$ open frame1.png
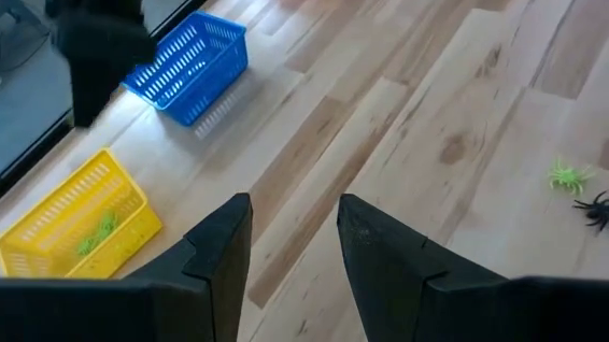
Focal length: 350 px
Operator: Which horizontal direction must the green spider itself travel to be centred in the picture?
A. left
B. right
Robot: A
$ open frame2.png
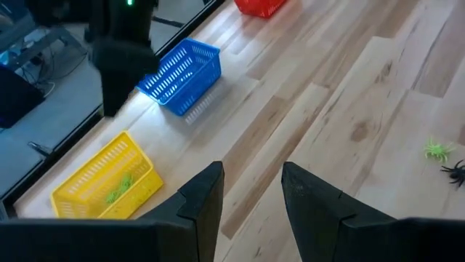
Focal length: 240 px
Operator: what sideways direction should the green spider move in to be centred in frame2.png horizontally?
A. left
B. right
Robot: A
